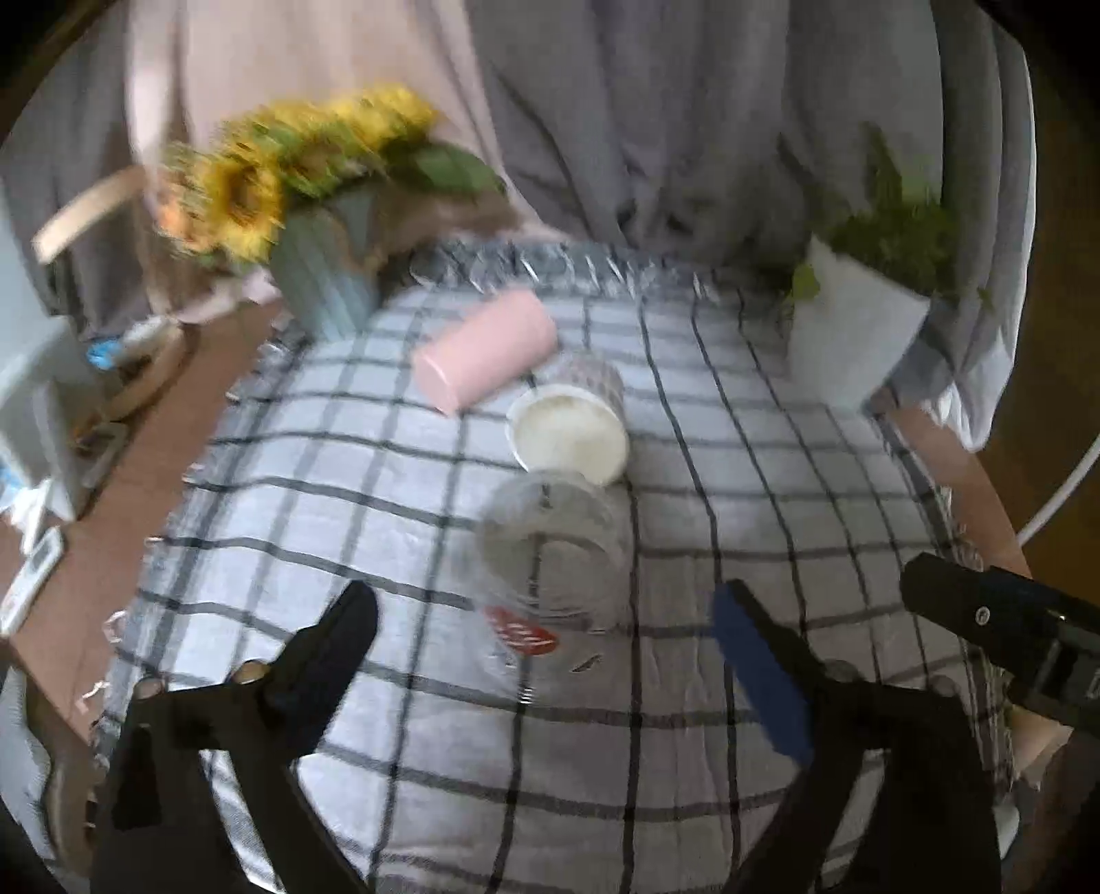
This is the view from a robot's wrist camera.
Of the white paper cup at pixel <567, 423> and the checked cloth at pixel <647, 777>, the one in front from the camera's view is the checked cloth.
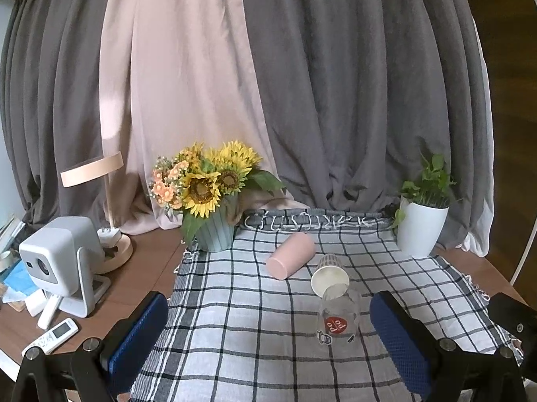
Of the white paper cup at pixel <330, 272> and the white plant pot at pixel <421, 227>, the one in front from the camera's view is the white paper cup.
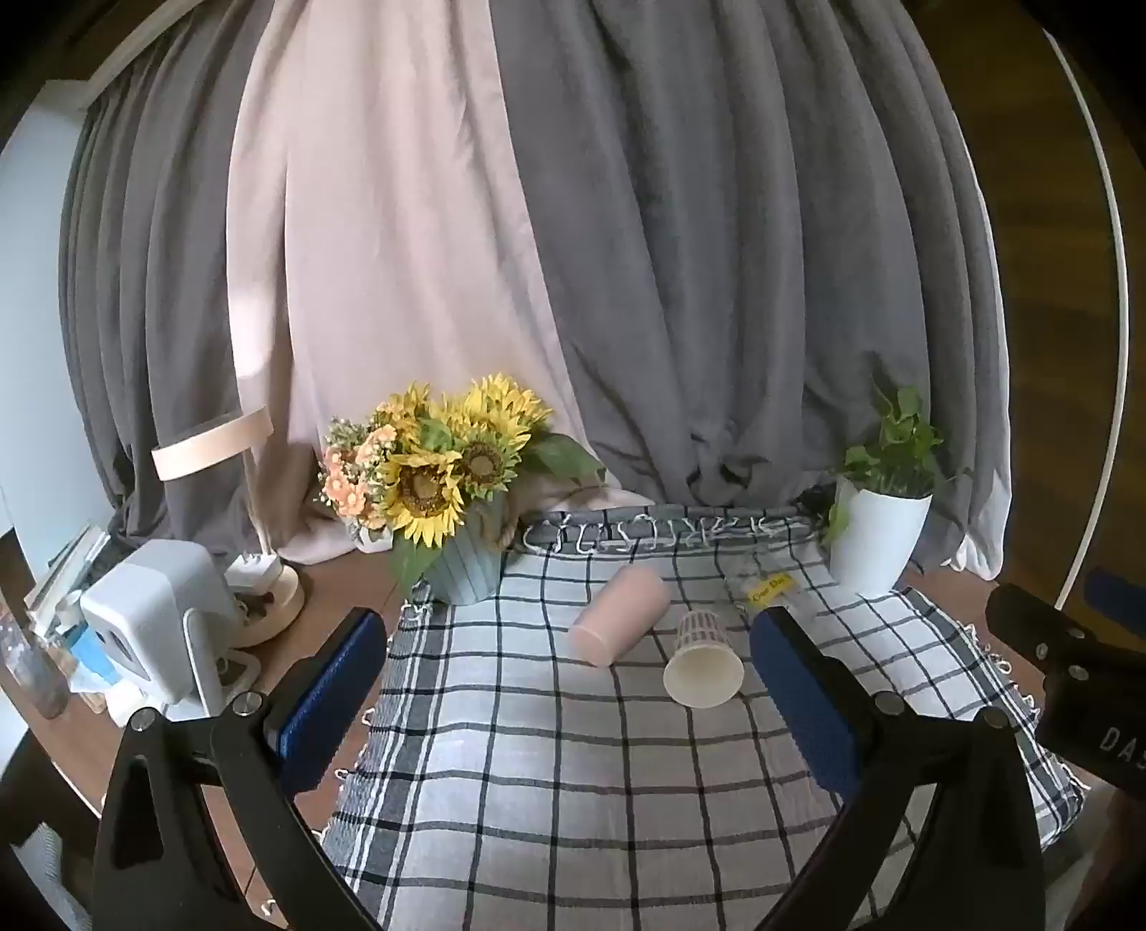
Of the white paper cup at pixel <706, 670> and the checked cloth at pixel <519, 787>, the one in front from the camera's view is the checked cloth.
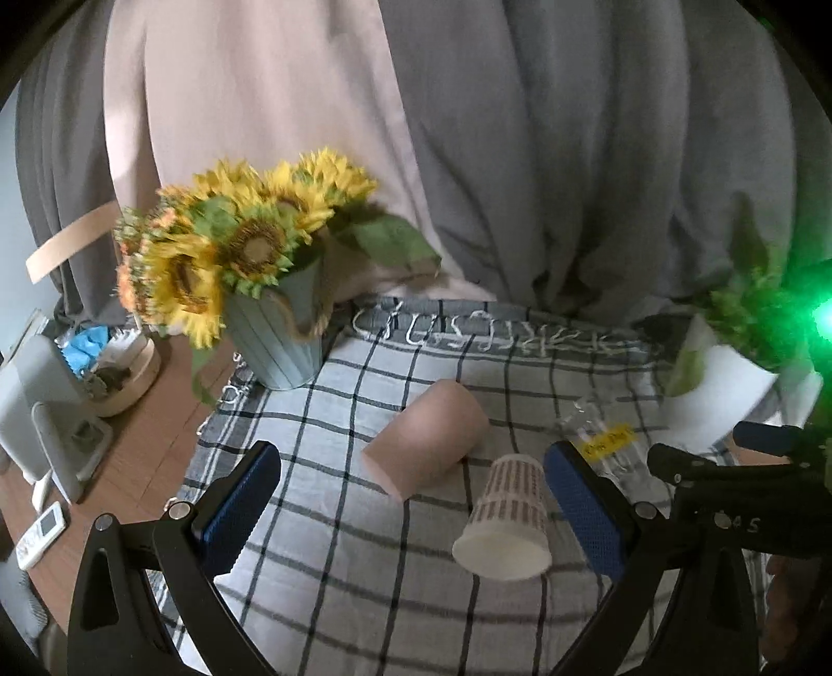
Of the plain brown paper cup at pixel <434, 432> and the white paper cup at pixel <504, 543>, the one in front from the camera's view is the white paper cup.
